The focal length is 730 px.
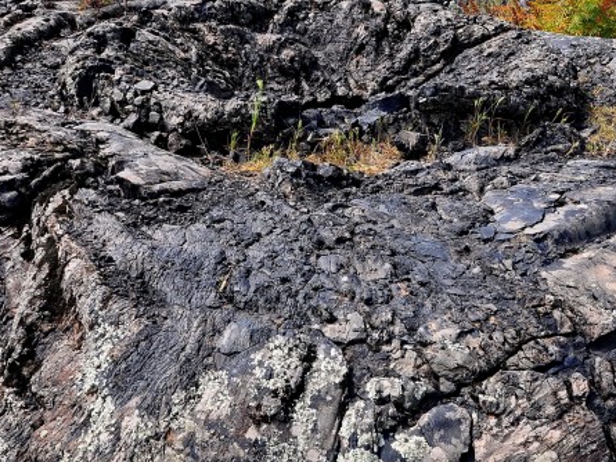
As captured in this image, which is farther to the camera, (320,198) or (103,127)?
(103,127)

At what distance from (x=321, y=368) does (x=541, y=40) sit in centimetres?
420

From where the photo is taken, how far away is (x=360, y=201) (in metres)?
4.23

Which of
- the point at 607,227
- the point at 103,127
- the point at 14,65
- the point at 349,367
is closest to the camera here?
the point at 349,367

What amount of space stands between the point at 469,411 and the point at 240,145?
3.11 m

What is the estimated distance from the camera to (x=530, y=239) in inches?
142

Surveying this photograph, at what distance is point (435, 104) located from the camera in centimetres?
555

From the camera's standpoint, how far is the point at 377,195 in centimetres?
432

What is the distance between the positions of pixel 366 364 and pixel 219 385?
25.2 inches

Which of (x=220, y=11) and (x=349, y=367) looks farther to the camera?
(x=220, y=11)

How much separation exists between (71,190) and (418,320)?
7.44 ft

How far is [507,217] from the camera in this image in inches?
150

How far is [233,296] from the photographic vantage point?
3.45 m

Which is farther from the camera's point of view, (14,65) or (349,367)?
(14,65)

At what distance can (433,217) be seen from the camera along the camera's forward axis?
3.96 meters

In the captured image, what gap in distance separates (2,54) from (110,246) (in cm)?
359

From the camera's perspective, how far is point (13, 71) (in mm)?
6507

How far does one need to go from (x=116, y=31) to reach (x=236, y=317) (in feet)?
13.7

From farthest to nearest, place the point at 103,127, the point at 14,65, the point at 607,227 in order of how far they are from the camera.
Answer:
the point at 14,65, the point at 103,127, the point at 607,227

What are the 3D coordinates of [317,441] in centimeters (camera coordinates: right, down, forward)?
(4, 84, 287)

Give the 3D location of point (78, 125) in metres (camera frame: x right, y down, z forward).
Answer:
(-1.58, -0.72, 5.10)

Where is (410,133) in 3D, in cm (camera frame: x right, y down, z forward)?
(75, -71, 536)

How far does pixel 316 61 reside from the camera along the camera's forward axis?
273 inches
